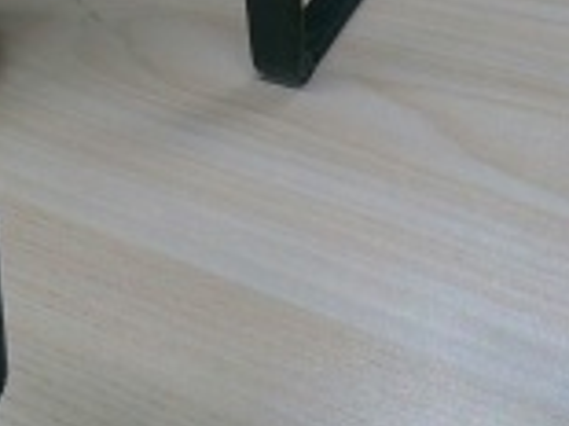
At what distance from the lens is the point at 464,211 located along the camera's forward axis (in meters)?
0.123

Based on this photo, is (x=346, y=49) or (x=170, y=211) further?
(x=346, y=49)

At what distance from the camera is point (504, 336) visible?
0.351 ft

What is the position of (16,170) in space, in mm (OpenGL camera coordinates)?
(-46, 7, -134)

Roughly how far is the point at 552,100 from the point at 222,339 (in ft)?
0.240

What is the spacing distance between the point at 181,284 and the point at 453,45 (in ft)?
0.242

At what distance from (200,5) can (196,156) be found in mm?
48

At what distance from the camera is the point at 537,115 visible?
13.8cm

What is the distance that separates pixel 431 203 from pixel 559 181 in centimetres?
2.1

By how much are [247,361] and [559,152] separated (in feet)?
0.206

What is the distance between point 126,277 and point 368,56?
66mm

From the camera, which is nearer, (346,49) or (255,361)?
(255,361)

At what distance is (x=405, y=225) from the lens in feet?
0.398

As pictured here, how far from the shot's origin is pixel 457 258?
117 mm

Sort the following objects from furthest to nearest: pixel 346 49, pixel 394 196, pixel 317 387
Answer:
pixel 346 49 > pixel 394 196 > pixel 317 387

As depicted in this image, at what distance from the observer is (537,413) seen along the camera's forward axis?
99mm

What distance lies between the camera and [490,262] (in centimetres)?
11.6

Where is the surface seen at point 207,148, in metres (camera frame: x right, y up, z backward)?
(-0.013, 0.011, -0.136)

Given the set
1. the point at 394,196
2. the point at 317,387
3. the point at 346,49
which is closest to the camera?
the point at 317,387

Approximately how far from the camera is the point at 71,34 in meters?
0.163

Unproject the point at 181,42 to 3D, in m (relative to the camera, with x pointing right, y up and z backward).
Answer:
(-0.021, 0.034, -0.159)

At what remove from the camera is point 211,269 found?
11.7cm
